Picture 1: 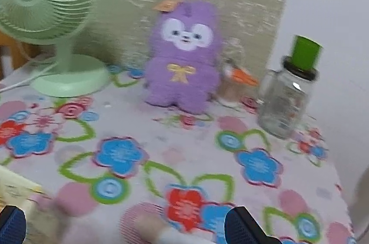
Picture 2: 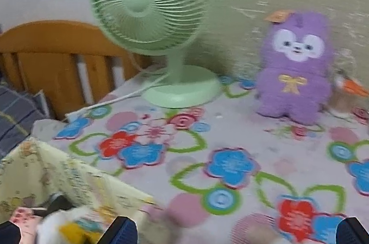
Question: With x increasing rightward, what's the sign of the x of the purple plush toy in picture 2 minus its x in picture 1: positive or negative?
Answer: positive

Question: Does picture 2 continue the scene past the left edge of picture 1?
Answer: yes

